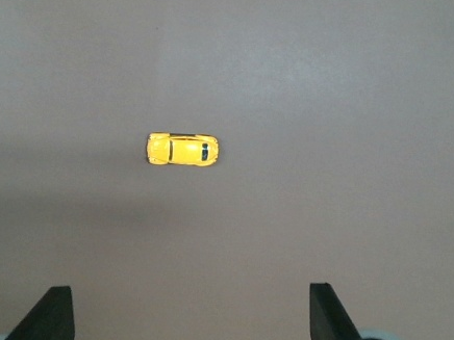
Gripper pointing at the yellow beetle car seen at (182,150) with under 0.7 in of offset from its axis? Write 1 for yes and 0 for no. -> 0
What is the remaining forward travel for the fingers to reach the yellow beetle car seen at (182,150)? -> Roughly 0.418 m.
